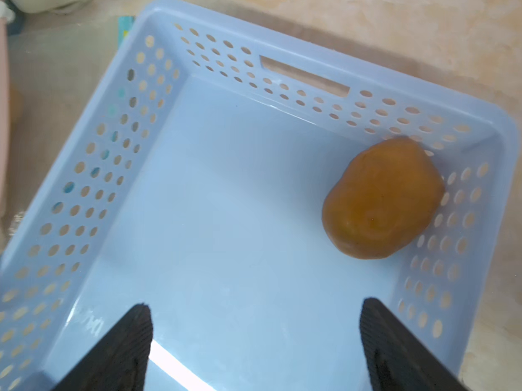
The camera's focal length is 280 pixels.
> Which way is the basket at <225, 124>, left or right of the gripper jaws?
Left
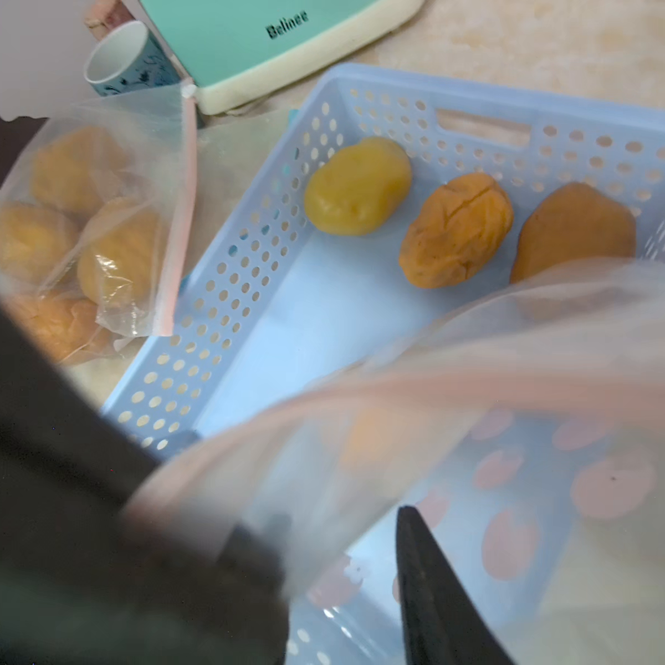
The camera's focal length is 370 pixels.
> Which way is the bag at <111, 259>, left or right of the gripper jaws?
Left
